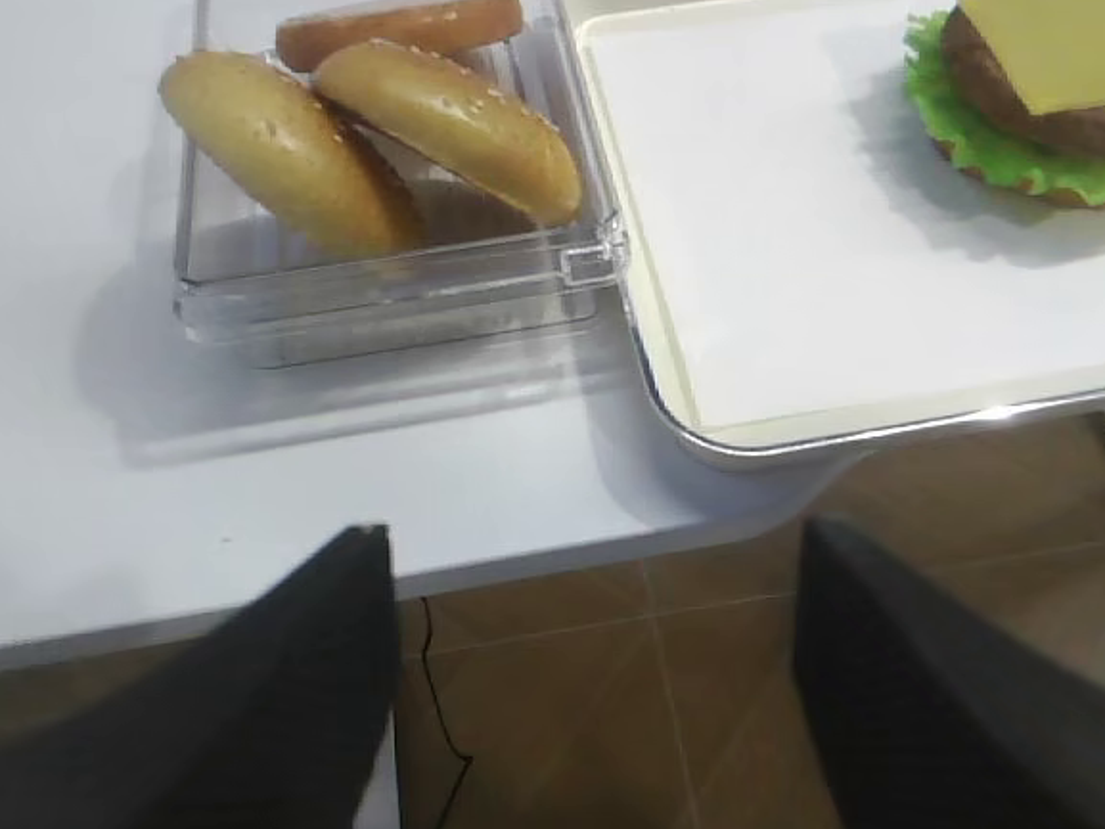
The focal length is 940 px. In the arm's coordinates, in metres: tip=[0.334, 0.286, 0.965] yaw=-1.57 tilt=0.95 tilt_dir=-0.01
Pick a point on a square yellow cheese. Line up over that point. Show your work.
Square yellow cheese: pixel (1073, 48)
Where the gripper would land: (581, 819)
Gap right in the image ≈ 0.156 m
Gap up in the image ≈ 0.213 m
Image right, in the arm's axes = (cos(yaw), sin(yaw)) = (cos(-1.57), sin(-1.57)) = (0.001, -1.000)
Image up, in the arm's axes = (-sin(yaw), cos(yaw)) = (1.000, 0.001)
Move = gap right × image right + gap up × image up = 0.156 × (0.001, -1.000) + 0.213 × (1.000, 0.001) = (0.213, -0.156) m
Target = tip + move = (0.334, 0.286) + (0.213, -0.156) = (0.547, 0.130) m
Length of the move = √(0.213² + (-0.156)²) = 0.264 m
Lined up before moving (within 0.02 m)? 0.264 ≥ 0.02, so no
